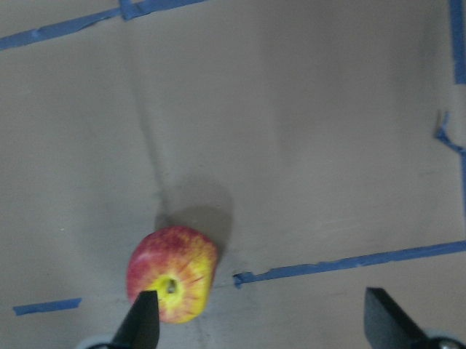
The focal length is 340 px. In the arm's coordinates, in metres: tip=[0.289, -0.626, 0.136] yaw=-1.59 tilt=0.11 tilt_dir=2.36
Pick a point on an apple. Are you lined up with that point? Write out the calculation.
Apple: at (173, 261)
Spot straight below the gripper: (261, 215)
Gap right in the image ~ -0.062 m
Gap up in the image ~ -0.016 m
Image right, in the arm's axes = (cos(yaw), sin(yaw)) = (cos(-1.59), sin(-1.59)) = (-0.019, -1.000)
Image up, in the arm's axes = (-sin(yaw), cos(yaw)) = (1.000, -0.019)
Move = gap right * image right + gap up * image up = -0.062 * (-0.019, -1.000) + (-0.016) * (1.000, -0.019) = (-0.015, 0.062) m
Goal = tip + move = (0.289, -0.626) + (-0.015, 0.062) = (0.274, -0.564) m
Length of the move = sqrt((-0.015)**2 + 0.062**2) = 0.064 m
Lined up (within 0.02 m)? 0.064 >= 0.02, so no
